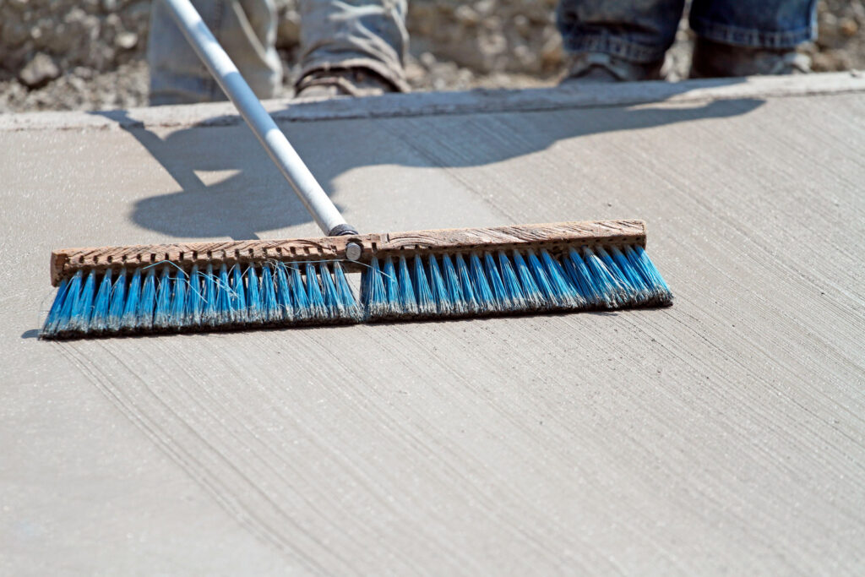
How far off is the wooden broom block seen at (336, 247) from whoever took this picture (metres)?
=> 1.732m.
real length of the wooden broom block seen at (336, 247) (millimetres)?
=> 796mm.
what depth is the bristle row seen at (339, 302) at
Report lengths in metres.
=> 1.719m.
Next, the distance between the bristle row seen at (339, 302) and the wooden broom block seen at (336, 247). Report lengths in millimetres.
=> 75mm.
